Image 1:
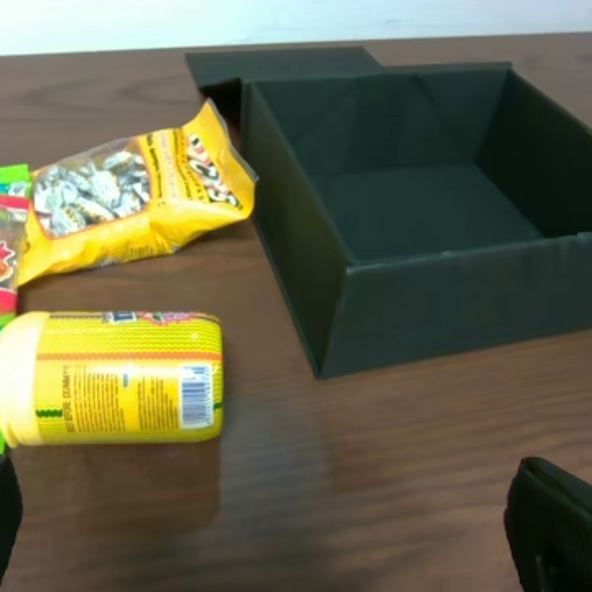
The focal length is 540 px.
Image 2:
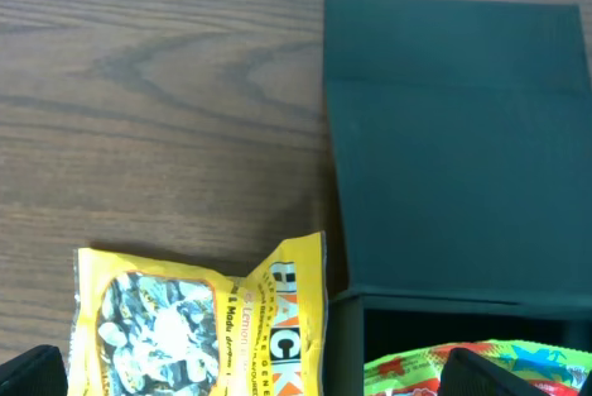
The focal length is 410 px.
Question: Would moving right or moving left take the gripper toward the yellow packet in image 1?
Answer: Left

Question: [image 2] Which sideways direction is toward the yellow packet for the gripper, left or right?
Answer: Left

